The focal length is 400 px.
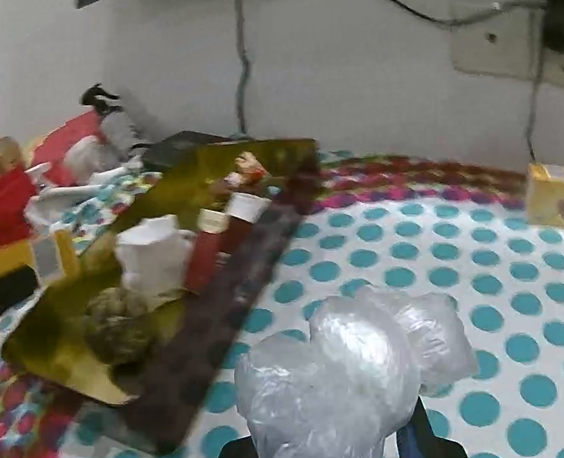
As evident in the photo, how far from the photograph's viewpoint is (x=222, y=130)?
24.64 inches

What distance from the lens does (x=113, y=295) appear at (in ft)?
0.84

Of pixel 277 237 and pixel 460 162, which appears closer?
pixel 277 237

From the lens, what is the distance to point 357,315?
0.10 metres

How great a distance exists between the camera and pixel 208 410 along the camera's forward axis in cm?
22.6

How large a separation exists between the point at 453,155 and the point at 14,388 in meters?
0.53

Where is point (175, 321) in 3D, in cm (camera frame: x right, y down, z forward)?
(-8.5, 7.0, 30.1)

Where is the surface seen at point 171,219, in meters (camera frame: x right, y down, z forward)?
(-0.089, -0.010, 0.315)

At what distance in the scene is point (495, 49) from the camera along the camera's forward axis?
360 millimetres

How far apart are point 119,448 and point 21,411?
0.12 meters

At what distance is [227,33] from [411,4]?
260 mm

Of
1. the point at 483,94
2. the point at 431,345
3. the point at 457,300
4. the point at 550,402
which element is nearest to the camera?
the point at 431,345

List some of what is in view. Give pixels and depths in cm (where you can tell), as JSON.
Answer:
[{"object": "gold tray", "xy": [53, 333], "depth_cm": 28.8}, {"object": "crumpled clear plastic bag", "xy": [337, 378]}]

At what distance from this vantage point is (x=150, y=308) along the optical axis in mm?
311

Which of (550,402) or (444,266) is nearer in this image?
(550,402)

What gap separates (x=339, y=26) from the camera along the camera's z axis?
0.44 metres

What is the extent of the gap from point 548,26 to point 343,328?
1.220 ft

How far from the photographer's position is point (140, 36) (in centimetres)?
59.7
